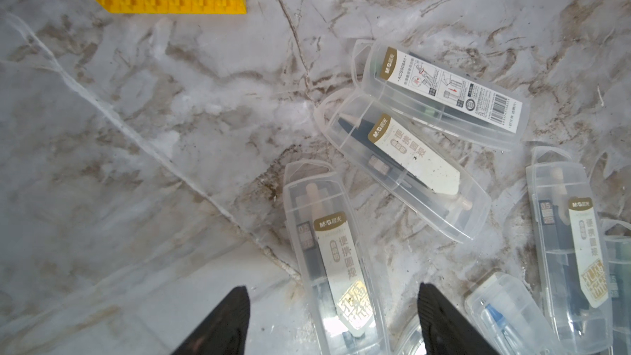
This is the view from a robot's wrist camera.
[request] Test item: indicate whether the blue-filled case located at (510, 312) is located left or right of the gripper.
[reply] right
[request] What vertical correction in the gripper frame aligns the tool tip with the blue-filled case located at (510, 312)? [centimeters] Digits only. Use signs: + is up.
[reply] -8.8
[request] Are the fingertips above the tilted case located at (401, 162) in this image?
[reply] no
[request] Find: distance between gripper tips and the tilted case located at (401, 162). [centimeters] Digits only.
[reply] 10.1
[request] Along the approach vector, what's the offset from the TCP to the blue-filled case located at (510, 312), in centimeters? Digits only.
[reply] 5.0
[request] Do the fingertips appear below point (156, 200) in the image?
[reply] yes
